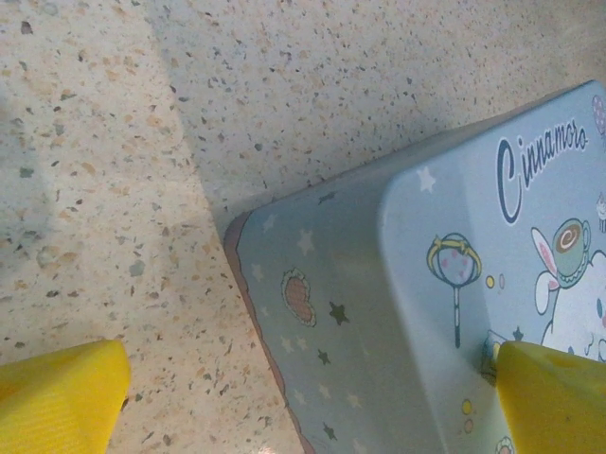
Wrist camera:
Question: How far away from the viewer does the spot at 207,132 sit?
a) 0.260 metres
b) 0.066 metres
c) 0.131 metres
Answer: c) 0.131 metres

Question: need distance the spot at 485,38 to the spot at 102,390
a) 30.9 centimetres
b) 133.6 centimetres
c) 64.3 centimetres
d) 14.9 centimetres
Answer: a) 30.9 centimetres

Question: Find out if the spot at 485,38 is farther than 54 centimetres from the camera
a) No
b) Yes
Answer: a) No

